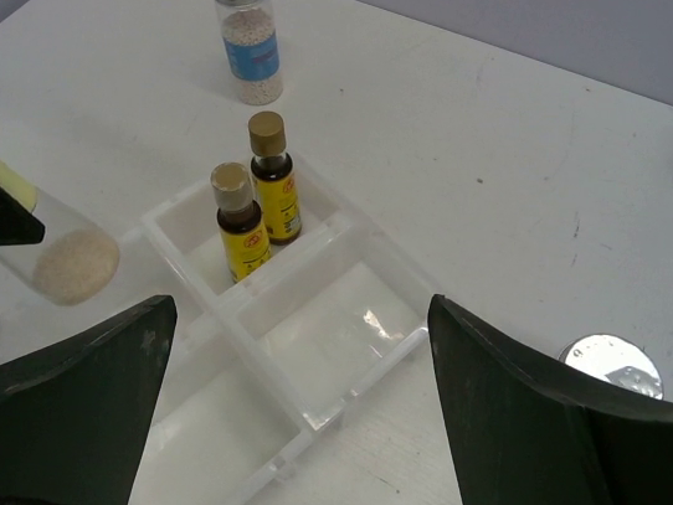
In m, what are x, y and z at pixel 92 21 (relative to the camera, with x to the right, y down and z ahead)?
(-0.351, -0.333, 0.683)

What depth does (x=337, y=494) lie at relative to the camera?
1.292 ft

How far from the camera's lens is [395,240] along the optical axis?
1.665ft

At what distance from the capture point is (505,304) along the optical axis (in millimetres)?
473

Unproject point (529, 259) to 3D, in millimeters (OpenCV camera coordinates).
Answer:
(195, 8, 497)

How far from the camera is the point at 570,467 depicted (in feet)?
0.224

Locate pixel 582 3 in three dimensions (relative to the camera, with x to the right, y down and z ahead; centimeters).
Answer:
(28.1, -28.5, 56.0)

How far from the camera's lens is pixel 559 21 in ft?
1.932

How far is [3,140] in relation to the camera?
579 millimetres

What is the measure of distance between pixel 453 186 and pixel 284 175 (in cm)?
21.2

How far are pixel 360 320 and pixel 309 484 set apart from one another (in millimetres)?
150

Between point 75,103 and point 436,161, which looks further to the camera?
point 75,103

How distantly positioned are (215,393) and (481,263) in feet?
0.938

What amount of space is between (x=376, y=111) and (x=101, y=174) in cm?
33.4

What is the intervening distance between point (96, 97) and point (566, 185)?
580 mm

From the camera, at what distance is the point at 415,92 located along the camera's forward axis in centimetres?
61.0

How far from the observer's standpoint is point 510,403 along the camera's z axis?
88 millimetres

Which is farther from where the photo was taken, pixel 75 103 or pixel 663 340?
pixel 75 103

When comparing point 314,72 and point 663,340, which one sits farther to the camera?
point 314,72

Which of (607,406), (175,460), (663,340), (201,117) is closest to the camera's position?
(607,406)

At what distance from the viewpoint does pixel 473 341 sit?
0.358 feet

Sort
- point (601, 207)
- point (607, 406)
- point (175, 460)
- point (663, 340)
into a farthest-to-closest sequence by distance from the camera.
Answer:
point (601, 207)
point (663, 340)
point (175, 460)
point (607, 406)

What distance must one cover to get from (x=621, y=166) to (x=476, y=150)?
0.161m
